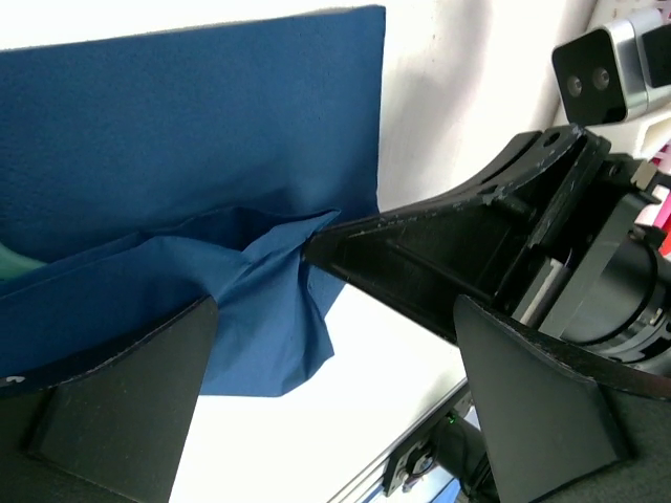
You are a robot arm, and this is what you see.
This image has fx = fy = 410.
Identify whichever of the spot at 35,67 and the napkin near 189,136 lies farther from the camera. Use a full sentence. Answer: Comparing the napkin near 189,136 and the spot at 35,67, the more distant object is the napkin near 189,136.
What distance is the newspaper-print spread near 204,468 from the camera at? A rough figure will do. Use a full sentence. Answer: I don't see any newspaper-print spread in this image.
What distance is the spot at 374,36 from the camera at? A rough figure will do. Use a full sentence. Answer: From the lens, the spot at 374,36 is about 17cm away.
